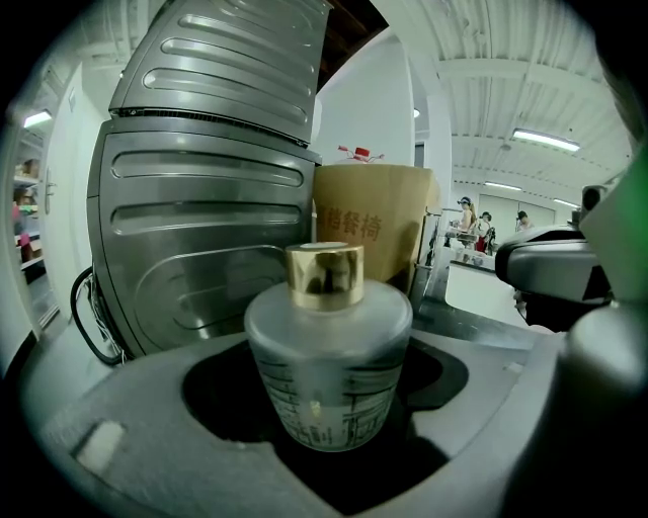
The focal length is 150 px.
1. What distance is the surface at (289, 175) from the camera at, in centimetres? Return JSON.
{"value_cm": 34.2}
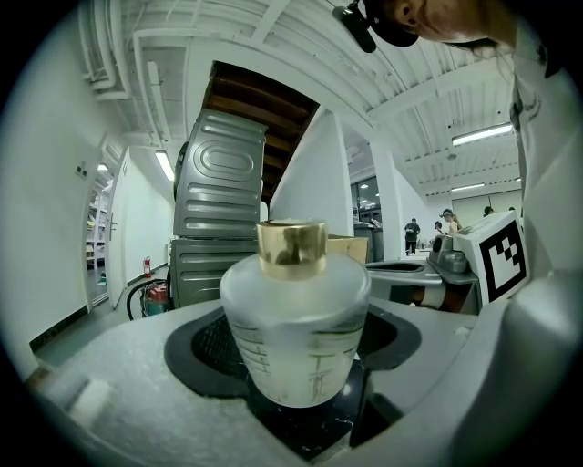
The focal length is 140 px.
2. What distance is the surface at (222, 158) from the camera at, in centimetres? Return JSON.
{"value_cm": 66.4}
